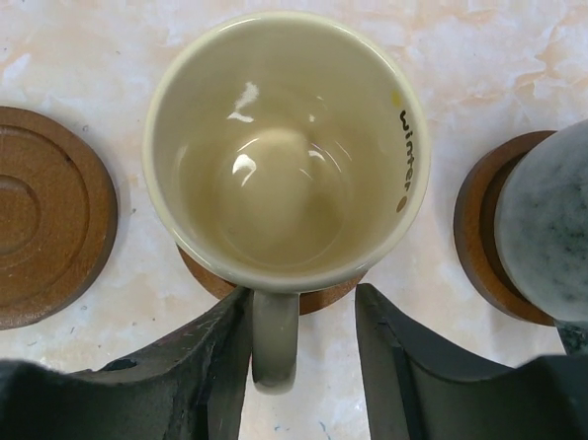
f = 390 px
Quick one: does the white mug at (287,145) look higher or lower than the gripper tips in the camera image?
higher
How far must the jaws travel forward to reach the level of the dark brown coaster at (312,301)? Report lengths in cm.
2.3
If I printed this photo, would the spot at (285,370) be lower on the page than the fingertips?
yes
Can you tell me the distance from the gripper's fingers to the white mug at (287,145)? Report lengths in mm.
59
